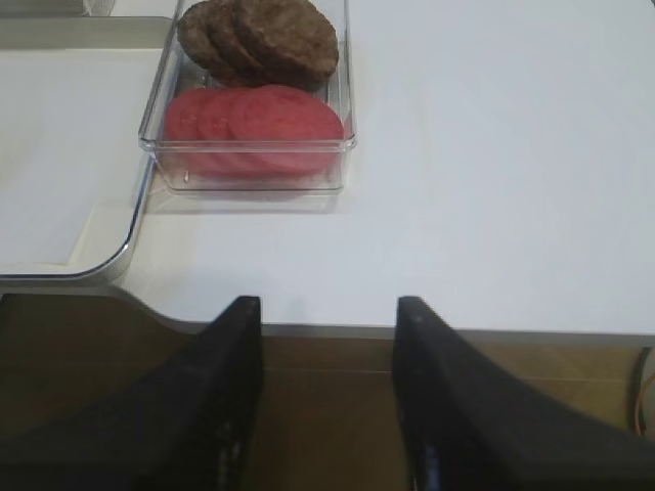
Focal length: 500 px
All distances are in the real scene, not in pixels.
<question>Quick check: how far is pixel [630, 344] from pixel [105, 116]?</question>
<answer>About 0.380 metres</answer>
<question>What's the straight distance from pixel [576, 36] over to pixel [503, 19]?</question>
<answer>About 0.065 metres</answer>
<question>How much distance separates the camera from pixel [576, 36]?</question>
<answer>About 0.447 metres</answer>
